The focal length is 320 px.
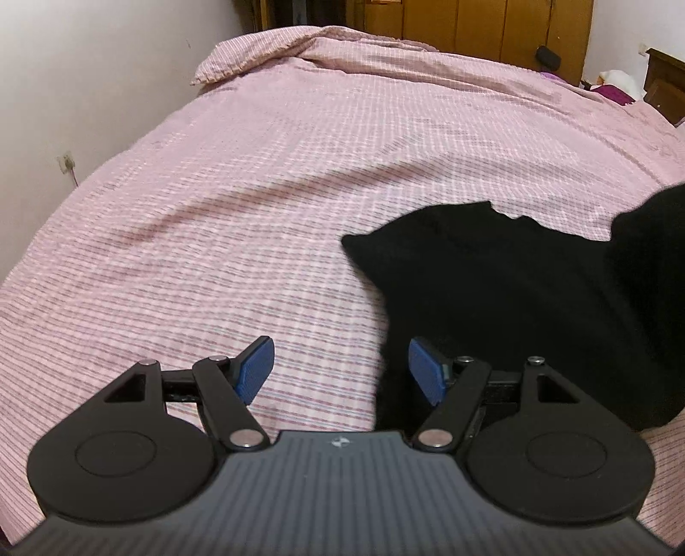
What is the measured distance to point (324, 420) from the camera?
19.5 centimetres

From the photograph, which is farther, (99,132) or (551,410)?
(99,132)

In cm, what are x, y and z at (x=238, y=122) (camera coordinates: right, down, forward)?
(-19.1, -27.5, 53.0)

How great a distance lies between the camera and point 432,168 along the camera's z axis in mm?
390

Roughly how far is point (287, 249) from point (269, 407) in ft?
0.497

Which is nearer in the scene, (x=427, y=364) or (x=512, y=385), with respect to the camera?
(x=512, y=385)

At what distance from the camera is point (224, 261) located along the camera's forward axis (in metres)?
0.290

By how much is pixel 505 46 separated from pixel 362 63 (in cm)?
231.6

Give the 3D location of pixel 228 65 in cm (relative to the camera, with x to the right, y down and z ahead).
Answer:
(-34.1, -61.8, 77.9)

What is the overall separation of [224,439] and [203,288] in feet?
0.754

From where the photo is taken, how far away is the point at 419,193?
36.6 cm

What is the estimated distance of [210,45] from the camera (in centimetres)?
206.2

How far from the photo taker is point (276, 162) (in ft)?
1.327

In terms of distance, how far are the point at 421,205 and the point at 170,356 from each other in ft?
0.961

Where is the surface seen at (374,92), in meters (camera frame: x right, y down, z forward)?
(0.072, -0.401, 0.640)

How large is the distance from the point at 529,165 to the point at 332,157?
0.298 metres

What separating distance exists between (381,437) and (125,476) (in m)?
0.054

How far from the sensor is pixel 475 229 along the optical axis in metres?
0.317

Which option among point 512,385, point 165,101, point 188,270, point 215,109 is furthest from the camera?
point 165,101

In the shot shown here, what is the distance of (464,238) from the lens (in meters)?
0.305

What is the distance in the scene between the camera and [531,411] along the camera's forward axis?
2.52 inches

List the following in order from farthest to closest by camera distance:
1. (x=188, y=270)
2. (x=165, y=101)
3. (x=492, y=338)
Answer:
(x=165, y=101) → (x=188, y=270) → (x=492, y=338)

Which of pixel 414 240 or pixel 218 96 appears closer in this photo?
pixel 414 240
